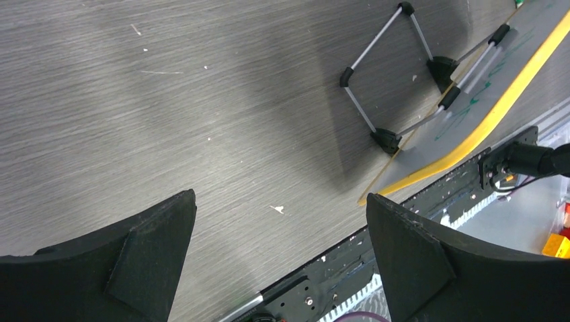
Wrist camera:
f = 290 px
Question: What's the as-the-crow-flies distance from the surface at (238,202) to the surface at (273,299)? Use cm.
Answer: approx. 15.3 cm

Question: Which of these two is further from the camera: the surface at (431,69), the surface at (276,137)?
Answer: the surface at (431,69)

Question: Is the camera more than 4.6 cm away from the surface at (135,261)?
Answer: yep

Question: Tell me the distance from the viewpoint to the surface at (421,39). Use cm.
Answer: approx. 42.1 cm

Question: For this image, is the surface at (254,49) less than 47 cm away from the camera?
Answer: yep

